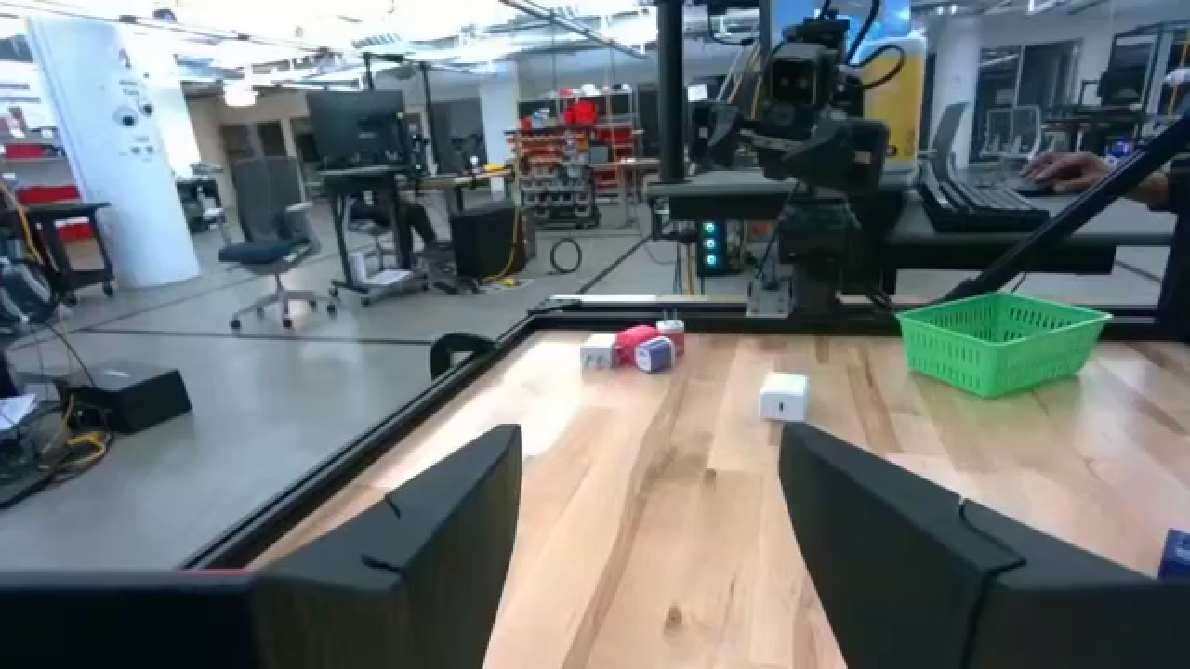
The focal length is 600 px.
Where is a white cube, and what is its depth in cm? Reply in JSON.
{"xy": [787, 387], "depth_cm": 52.1}
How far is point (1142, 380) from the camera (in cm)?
54.4
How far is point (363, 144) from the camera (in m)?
3.83
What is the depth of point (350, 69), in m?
4.85
